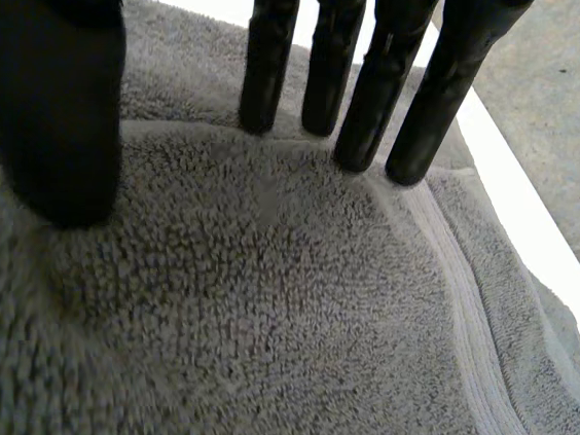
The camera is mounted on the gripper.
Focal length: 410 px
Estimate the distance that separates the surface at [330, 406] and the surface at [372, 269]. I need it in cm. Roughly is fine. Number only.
6
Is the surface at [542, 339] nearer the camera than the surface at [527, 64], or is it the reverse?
surface at [542, 339]
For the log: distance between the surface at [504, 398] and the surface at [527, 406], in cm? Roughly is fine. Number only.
2
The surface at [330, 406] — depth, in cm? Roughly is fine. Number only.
12
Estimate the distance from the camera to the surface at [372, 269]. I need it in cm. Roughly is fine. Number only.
16
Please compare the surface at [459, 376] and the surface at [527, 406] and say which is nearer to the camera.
surface at [459, 376]
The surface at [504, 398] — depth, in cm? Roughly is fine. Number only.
18
